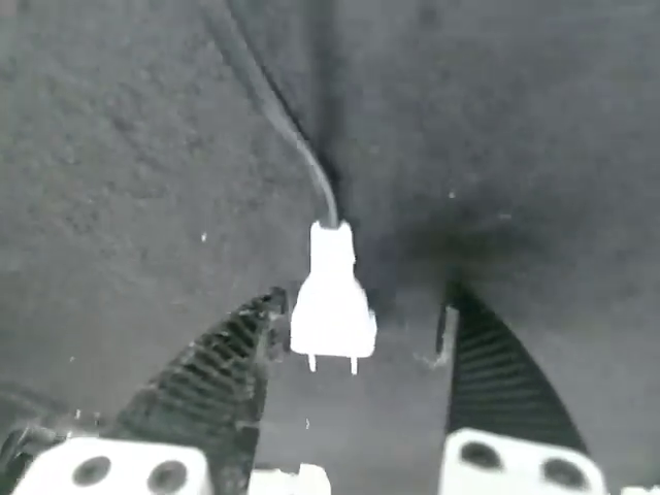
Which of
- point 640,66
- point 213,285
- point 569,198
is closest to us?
point 640,66

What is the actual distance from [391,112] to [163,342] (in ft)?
0.407

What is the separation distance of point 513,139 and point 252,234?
0.221ft

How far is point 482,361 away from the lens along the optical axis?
0.326 feet

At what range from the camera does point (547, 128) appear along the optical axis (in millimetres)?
89

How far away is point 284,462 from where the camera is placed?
230mm

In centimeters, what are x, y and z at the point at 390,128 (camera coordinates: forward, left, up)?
(9.5, -1.3, 2.3)

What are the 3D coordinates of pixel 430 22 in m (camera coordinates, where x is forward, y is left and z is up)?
(0.079, -0.018, 0.037)

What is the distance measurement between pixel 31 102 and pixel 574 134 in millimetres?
115

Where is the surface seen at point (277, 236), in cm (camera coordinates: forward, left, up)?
(12.4, 1.2, 0.1)

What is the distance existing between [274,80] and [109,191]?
0.058 metres

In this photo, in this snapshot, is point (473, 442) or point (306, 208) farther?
point (306, 208)

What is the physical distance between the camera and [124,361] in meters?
0.186

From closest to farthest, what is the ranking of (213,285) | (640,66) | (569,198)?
(640,66) → (569,198) → (213,285)

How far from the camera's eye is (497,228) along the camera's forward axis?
10.8 cm

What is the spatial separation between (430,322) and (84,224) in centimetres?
10.3

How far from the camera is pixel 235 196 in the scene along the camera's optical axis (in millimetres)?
116

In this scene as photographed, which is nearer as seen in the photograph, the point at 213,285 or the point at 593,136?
the point at 593,136

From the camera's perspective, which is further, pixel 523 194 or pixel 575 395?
pixel 575 395

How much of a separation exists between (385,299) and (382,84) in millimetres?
65

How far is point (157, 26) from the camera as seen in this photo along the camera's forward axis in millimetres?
88

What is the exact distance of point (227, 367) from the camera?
100 millimetres

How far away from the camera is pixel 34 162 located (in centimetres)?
11.9
